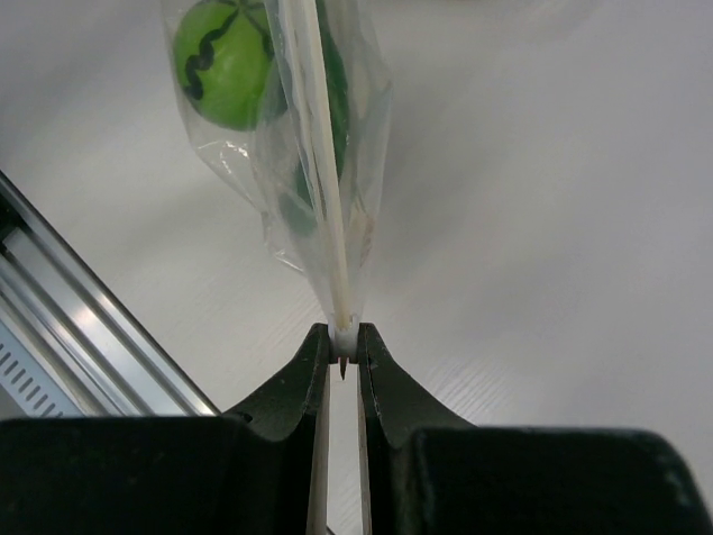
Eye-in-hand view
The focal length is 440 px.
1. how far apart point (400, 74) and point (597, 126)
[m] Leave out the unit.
0.180
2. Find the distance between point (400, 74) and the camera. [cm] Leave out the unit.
40.0
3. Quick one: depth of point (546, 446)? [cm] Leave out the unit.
3.3
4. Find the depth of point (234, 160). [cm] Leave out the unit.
40.3
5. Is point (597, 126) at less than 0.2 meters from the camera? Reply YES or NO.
NO
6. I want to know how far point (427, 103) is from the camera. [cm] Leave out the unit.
39.6
